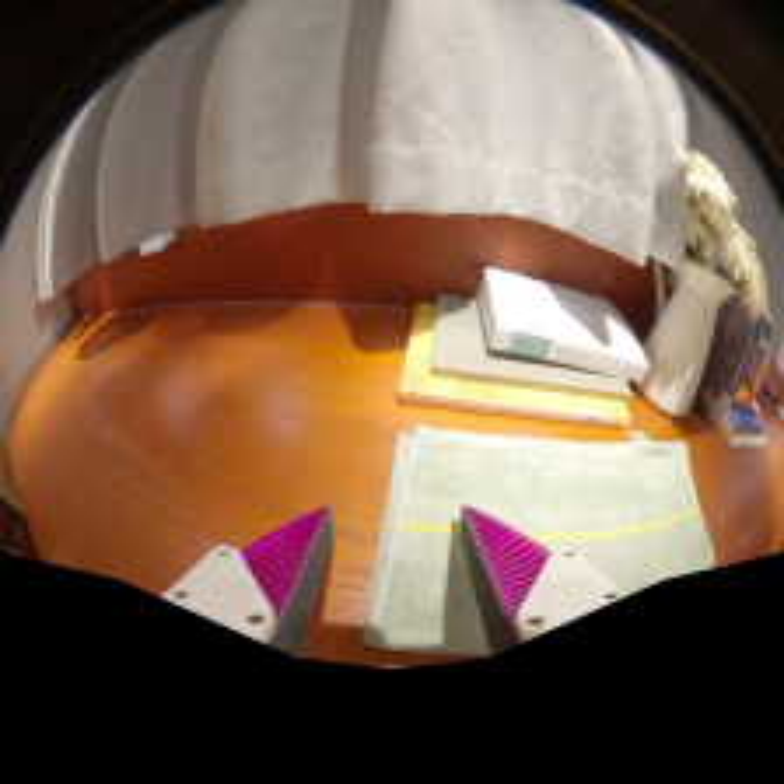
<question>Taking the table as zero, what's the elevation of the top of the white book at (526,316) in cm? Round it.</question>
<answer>8 centimeters</answer>
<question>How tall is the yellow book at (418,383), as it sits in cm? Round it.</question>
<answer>2 centimeters</answer>
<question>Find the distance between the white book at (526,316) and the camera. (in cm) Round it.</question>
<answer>31 centimeters</answer>
